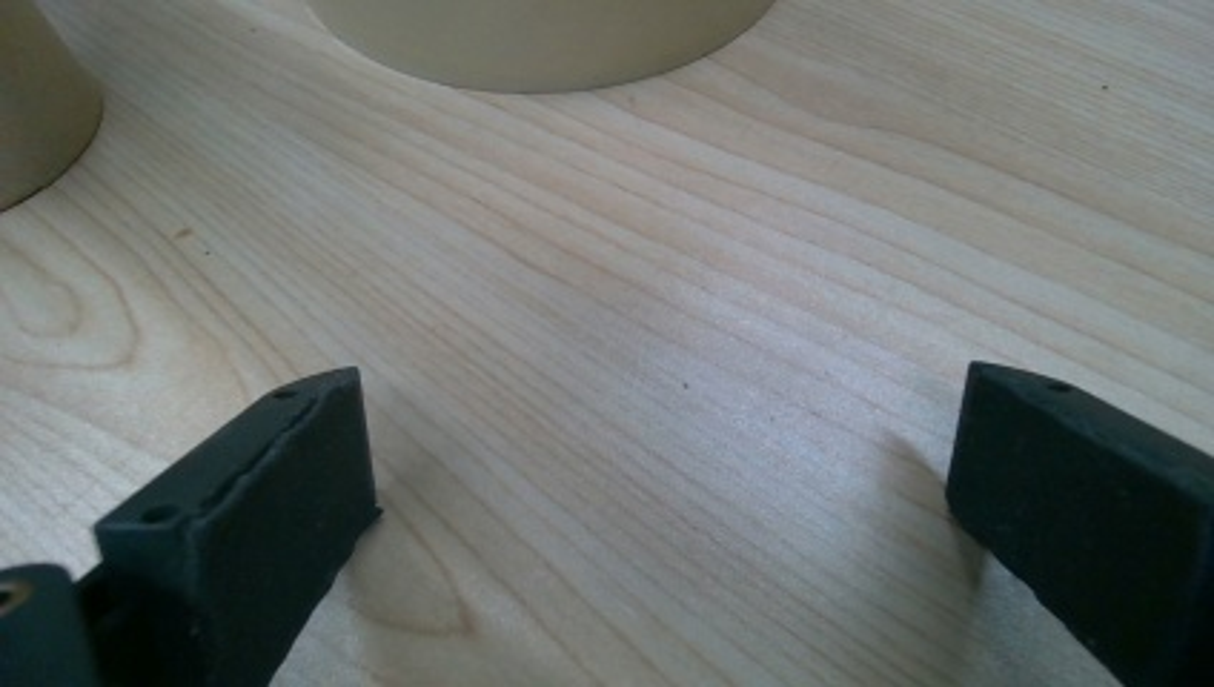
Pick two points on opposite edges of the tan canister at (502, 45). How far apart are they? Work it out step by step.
Physical span ≈ 8.5 cm
Endpoints: (353, 45), (720, 45)
Apparent span = 720 - 353 = 367 px
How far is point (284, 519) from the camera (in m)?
0.064
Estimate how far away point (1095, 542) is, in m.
0.063
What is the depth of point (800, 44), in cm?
14.7
